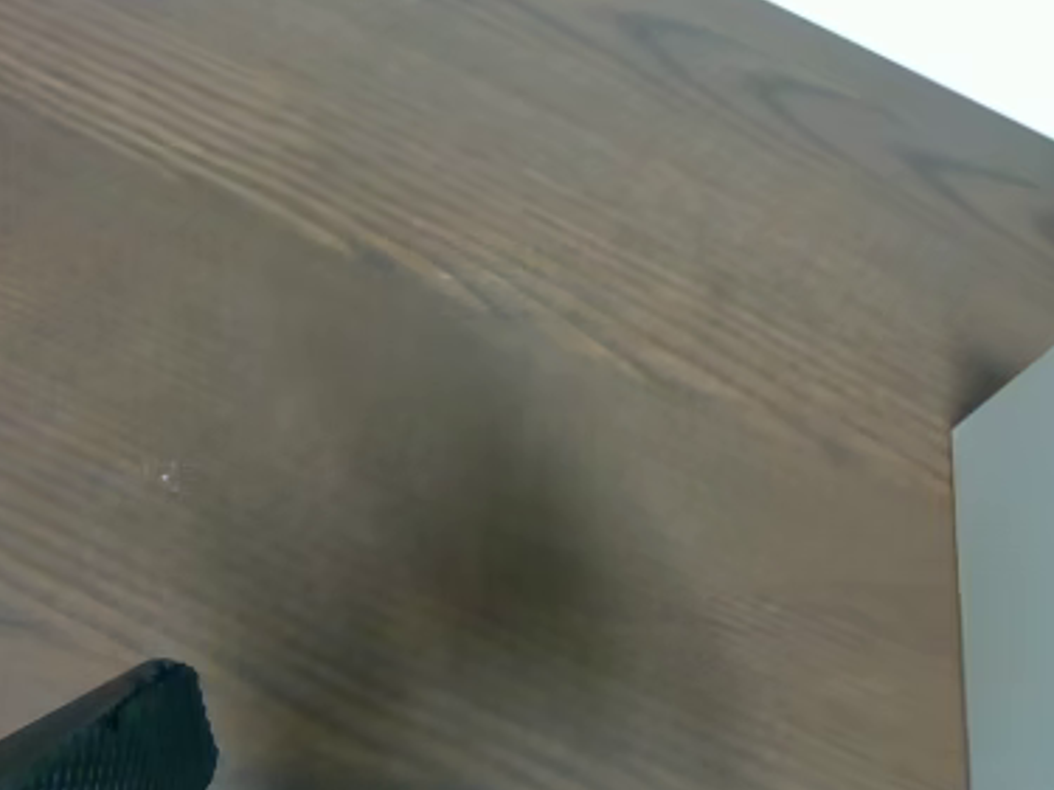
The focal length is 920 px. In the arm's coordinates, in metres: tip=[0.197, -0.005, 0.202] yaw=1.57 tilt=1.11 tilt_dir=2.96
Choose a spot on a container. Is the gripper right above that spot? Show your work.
Container: pixel (1035, 588)
Going straight down, the gripper lands: below the picture
Gap right in the picture: about 0.237 m
Gap up in the picture: about 0.114 m
Picture right, in the arm's axes = (cos(yaw), sin(yaw)) = (cos(1.57), sin(1.57)) = (0.001, 1.000)
Picture up, in the arm's axes = (-sin(yaw), cos(yaw)) = (-1.000, 0.001)
Move = gap right * picture right + gap up * picture up = 0.237 * (0.001, 1.000) + 0.114 * (-1.000, 0.001) = (-0.114, 0.237) m
New position = tip + move = (0.197, -0.005) + (-0.114, 0.237) = (0.083, 0.232) m
Distance to move = sqrt((-0.114)^2 + 0.237^2) = 0.263 m
Lined up (within 0.02 m)? 0.263 >= 0.02, so no
